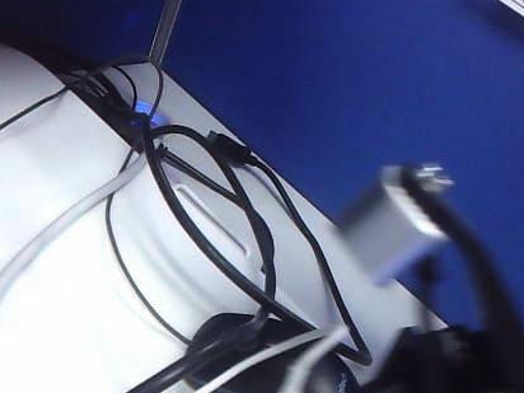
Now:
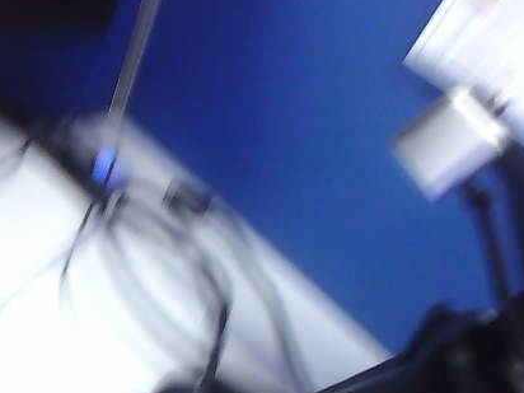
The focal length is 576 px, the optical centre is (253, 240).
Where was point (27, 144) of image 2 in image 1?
[63, 91]
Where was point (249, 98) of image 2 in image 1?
[291, 45]
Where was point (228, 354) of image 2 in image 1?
hidden
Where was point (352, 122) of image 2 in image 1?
[401, 65]
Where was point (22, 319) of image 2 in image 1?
[65, 256]
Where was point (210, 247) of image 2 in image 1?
[249, 200]
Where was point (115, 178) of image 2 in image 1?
[152, 130]
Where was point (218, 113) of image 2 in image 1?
[257, 63]
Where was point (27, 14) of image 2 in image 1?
out of view
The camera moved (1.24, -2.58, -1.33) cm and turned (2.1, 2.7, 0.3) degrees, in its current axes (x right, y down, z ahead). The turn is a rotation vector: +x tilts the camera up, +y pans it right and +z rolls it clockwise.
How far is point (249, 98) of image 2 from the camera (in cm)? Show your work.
In image 1: (291, 45)
Lens distortion: small
With the camera's turn undone = (291, 45) rotated by (-2.1, -2.7, -0.3) degrees = (263, 68)
Parallax in y = 68 - 98 = -30 px
Pixels from centre = 68 - 240 = -172 px
Depth = (focal length * move down - pixels from centre * move ahead) / parallax = (576 * (-2.58) - (-172) * (-1.33)) / (-30) = (-1486.08 - 228.76) / (-30) = -1714.84 / (-30) = 57.2 cm
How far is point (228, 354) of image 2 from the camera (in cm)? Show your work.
In image 1: hidden, so can't triangulate
Depth by eye ~ 48.6 cm
